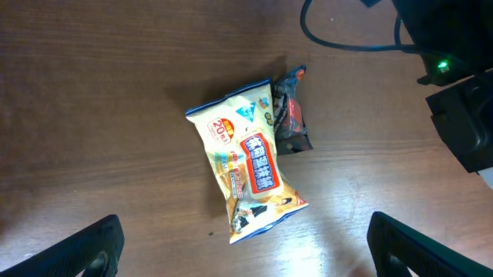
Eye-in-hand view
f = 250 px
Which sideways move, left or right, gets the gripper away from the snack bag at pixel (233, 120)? Right
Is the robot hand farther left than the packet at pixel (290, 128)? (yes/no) Yes
